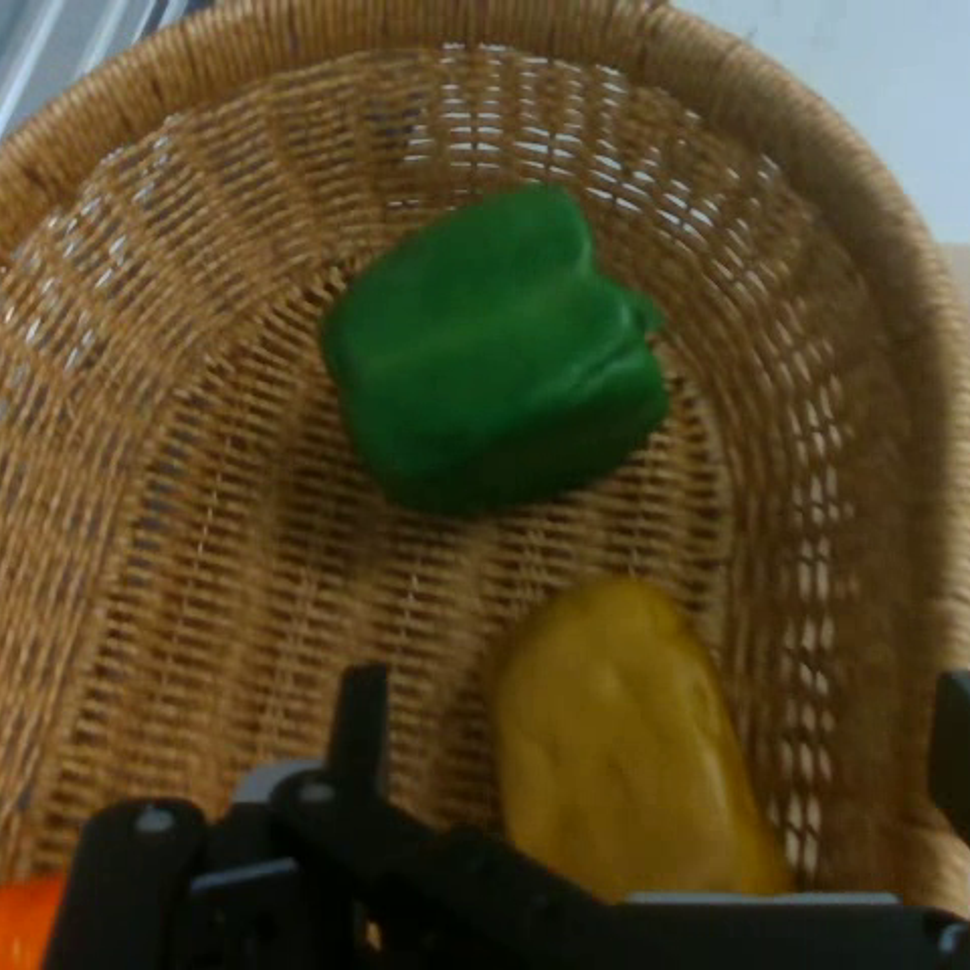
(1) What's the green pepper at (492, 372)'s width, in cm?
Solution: I'd estimate 7.9 centimetres.
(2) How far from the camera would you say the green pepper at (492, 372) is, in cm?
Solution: Roughly 29.2 centimetres.
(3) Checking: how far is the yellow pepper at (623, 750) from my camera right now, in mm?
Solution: About 281 millimetres from the camera.
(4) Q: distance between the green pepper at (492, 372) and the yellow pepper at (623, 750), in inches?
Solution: Approximately 3.7 inches.
